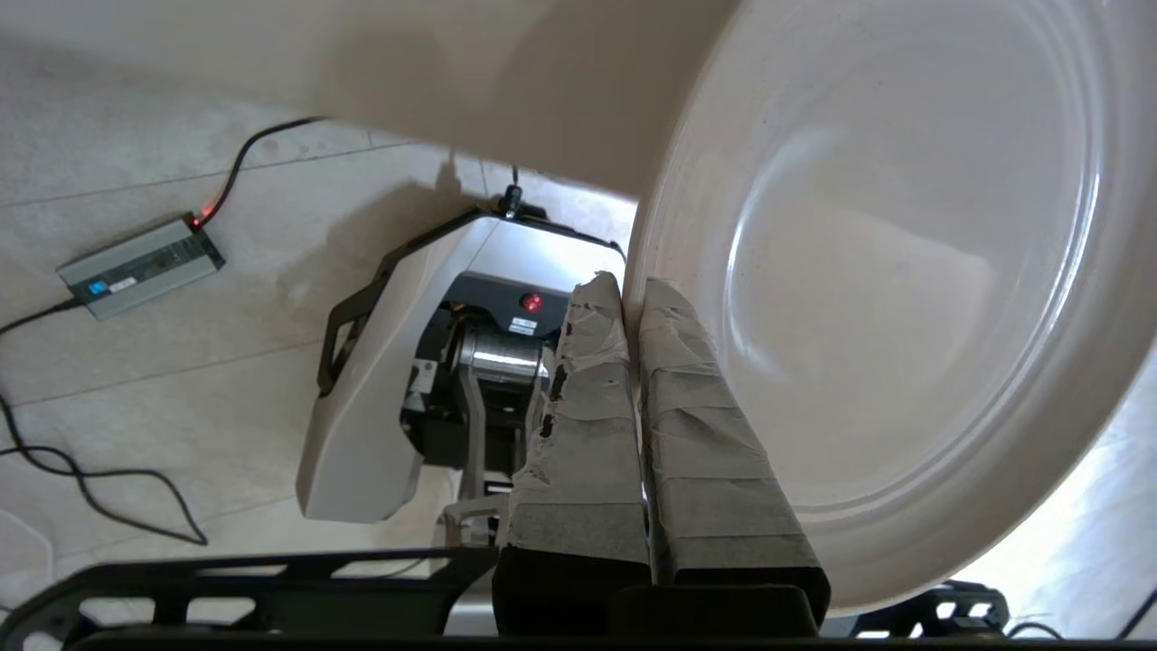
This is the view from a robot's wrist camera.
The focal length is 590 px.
**Question:** Which side of the image, left or right, is farther from the grey power brick near (166, 256)?
A: left
B: right
**Answer:** B

**Question:** If the plate near (898, 211) is the target, which direction of camera turn would worsen the aim, right or left?
A: right
B: left
**Answer:** B

